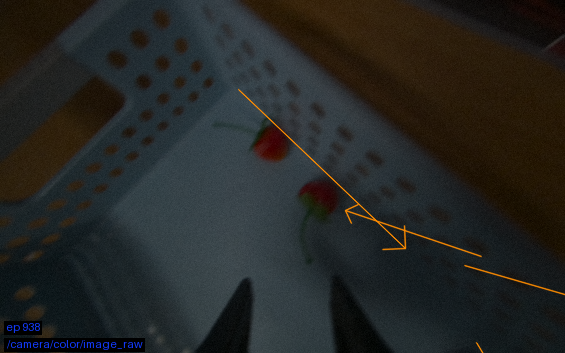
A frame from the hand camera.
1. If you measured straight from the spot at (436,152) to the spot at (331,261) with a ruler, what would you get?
11.0 centimeters
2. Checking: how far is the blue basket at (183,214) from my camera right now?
15.4 centimeters
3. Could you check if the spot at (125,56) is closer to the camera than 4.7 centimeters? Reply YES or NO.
NO
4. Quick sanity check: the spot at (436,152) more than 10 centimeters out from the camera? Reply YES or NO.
YES
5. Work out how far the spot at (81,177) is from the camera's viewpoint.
12.6 centimeters
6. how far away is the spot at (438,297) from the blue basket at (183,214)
18.4 centimeters
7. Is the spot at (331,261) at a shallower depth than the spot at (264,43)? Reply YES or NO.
NO
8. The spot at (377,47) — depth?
17.4 centimeters
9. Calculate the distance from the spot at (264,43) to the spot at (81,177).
13.8 centimeters
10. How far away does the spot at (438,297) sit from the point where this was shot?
12.5 centimeters
